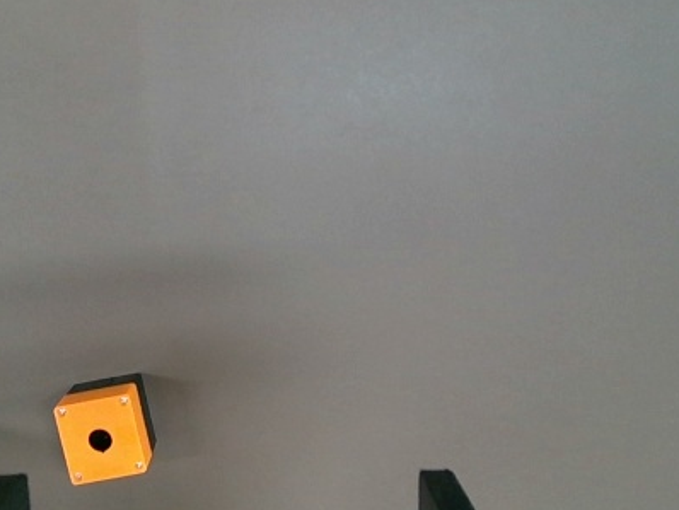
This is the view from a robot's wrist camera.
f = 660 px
Q: Looking at this photo, what's the depth of pixel <140, 504>? Give it in metres. Number only.
A: 0.66
Q: Range to pixel <490, 36>? Give it in metres. Number only.
A: 0.63
Q: I'd like the distance from the camera to pixel <152, 413>. Give it in metres. Number only.
A: 0.65
Q: What depth does the camera see pixel <400, 432> at? Give it in metres. Number only.
A: 0.68
